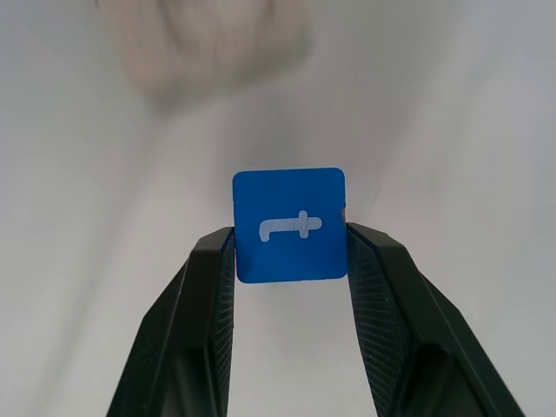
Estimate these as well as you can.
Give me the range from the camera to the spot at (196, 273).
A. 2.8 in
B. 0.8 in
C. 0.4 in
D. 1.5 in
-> A
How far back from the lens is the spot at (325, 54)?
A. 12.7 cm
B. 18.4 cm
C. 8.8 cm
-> A
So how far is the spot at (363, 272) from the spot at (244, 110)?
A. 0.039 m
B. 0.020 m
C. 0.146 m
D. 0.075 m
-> D
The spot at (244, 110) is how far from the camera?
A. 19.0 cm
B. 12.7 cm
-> B
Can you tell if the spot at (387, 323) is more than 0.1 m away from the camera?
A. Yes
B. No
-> B
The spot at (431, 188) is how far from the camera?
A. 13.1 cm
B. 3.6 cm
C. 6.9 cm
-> A
